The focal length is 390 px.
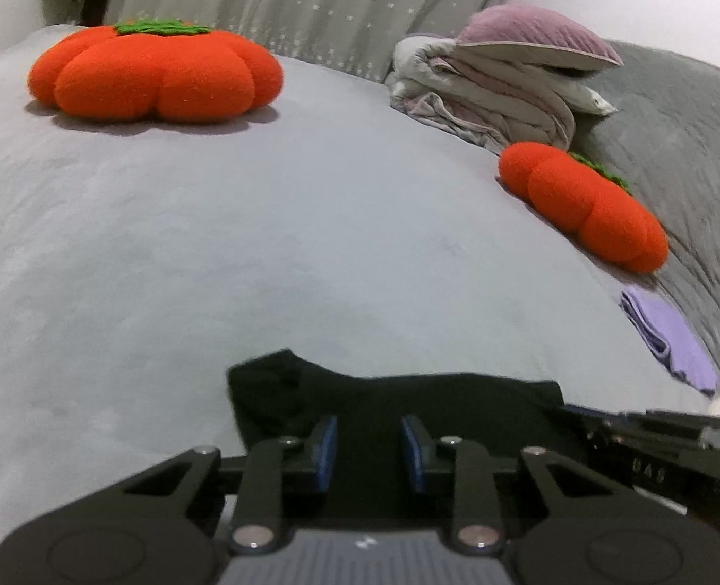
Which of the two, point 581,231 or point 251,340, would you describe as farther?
point 581,231

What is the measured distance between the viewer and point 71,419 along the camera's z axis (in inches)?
4.79

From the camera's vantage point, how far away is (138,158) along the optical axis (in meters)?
0.30

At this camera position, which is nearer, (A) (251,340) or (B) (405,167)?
(A) (251,340)

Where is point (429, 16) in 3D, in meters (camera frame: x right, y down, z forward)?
(0.412, -1.729, 1.914)

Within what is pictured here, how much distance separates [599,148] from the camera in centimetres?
91.1

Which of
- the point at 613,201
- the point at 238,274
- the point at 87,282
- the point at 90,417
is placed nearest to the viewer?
the point at 90,417

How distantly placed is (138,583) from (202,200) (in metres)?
0.28

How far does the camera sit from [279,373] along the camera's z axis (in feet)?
0.54

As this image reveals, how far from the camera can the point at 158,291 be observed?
196 mm

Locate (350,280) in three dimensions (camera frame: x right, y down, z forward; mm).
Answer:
(-6, -8, 267)

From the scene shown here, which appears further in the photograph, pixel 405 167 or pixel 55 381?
pixel 405 167

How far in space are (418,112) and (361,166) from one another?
1.837 ft

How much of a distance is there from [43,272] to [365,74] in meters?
2.34

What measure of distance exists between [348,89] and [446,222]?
0.72m

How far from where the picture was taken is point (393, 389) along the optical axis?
0.17m

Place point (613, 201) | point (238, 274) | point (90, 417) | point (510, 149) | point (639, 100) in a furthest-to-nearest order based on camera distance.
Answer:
1. point (639, 100)
2. point (510, 149)
3. point (613, 201)
4. point (238, 274)
5. point (90, 417)

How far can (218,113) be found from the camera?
0.40 m

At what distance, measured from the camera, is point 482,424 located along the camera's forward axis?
0.552 ft

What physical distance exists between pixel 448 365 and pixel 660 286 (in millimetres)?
662

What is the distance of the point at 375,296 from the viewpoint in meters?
0.27

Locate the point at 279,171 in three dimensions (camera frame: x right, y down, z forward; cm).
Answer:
(-8.0, -12.2, 36.9)

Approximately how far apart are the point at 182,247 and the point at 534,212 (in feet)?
1.91
